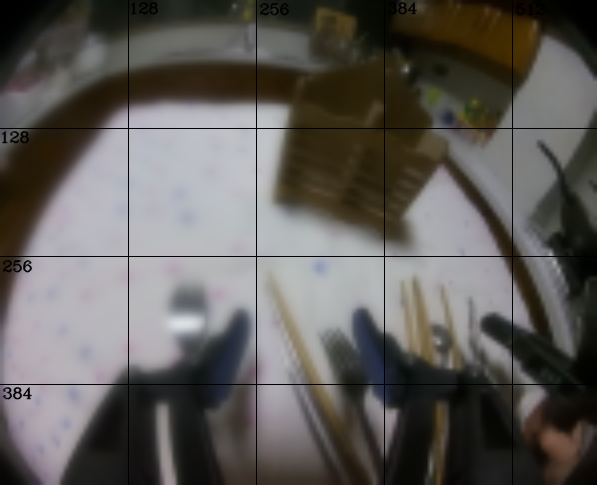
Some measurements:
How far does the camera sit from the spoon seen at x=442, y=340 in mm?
191 millimetres.
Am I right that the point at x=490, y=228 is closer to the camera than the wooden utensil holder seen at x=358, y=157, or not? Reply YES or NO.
NO.
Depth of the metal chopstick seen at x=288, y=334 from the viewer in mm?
165 millimetres.
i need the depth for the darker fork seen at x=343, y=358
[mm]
164 millimetres.
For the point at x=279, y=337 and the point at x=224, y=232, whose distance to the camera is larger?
The point at x=224, y=232.
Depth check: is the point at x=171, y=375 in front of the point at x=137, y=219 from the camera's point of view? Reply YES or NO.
YES.
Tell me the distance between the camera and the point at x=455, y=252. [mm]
284 millimetres.
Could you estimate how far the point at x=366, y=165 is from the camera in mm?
184 millimetres.
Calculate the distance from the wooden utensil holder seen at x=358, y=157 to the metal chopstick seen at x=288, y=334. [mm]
153 millimetres.
